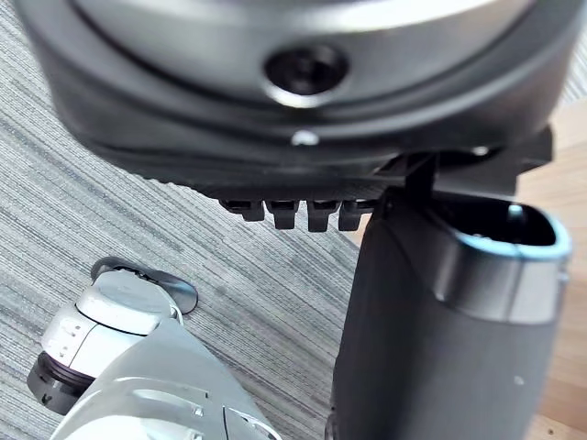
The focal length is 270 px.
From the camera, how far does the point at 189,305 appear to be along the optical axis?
0.524m

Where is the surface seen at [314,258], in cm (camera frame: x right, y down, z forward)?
(2.0, 5.2, 63.4)

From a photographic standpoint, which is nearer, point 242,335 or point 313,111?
point 313,111

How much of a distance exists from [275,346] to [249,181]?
1.945 ft

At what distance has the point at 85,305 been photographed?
0.892ft

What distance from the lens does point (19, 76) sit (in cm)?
43.6

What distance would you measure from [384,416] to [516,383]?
2.4 centimetres

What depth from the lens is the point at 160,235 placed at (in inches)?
20.27

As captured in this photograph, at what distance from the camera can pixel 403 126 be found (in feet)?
0.150

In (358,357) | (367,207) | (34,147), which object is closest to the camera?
(358,357)

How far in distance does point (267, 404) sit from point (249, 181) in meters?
0.649

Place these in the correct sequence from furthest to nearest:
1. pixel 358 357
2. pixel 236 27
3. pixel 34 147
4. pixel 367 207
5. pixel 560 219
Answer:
pixel 34 147, pixel 560 219, pixel 367 207, pixel 358 357, pixel 236 27

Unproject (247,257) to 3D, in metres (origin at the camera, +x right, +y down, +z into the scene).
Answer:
(-0.123, 0.043, 0.576)

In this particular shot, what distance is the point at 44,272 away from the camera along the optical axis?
454 millimetres

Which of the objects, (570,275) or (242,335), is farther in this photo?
(242,335)

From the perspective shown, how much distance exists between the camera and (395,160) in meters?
0.055

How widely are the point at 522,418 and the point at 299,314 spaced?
1.958 ft

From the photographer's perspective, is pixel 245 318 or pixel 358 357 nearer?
pixel 358 357

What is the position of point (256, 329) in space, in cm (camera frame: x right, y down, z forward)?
(-10.4, 19.7, 58.5)

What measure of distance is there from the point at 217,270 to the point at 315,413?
0.402 metres

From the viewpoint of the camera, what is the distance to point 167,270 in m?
0.519

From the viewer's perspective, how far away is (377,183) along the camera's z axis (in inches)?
2.66

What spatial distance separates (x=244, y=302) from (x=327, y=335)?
0.710ft
